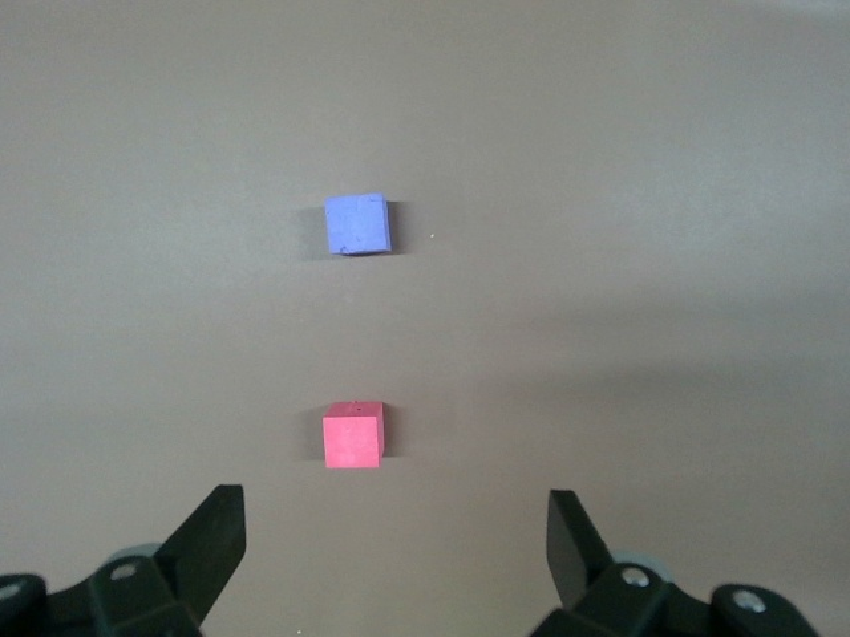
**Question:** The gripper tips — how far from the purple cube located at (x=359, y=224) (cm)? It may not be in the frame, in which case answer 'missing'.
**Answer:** approx. 41.5 cm

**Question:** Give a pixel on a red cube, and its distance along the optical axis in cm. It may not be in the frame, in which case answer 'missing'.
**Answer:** (x=353, y=437), 56.8 cm

